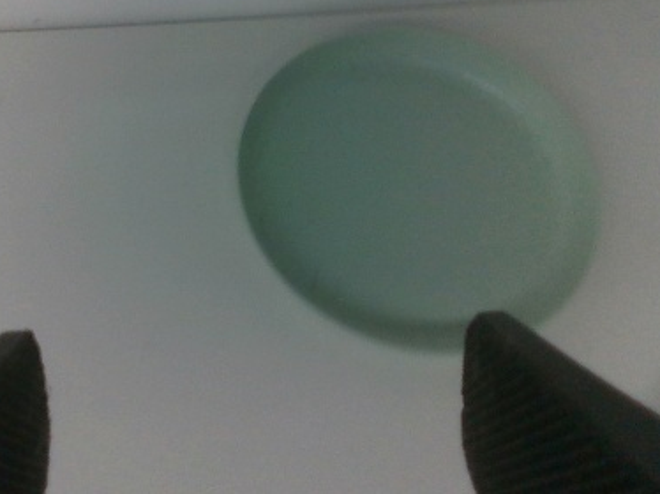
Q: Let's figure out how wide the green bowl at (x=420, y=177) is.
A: Roughly 19.4 cm
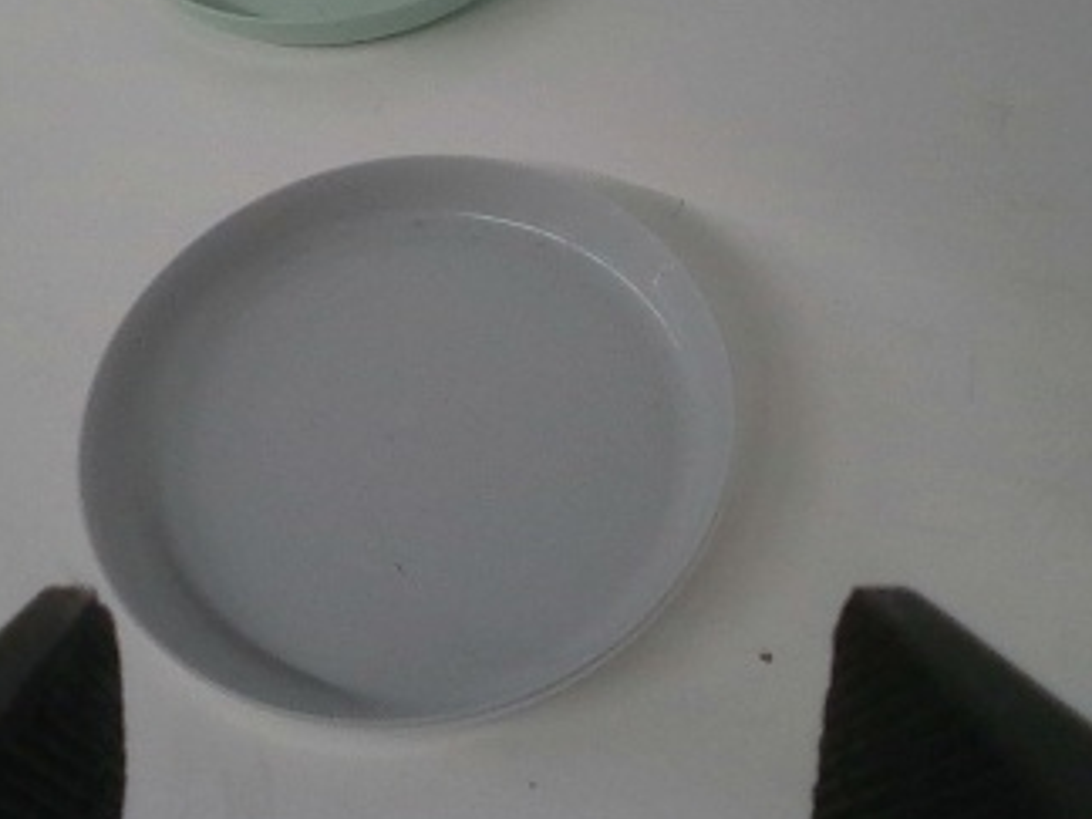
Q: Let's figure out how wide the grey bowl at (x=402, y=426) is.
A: Roughly 19.0 cm
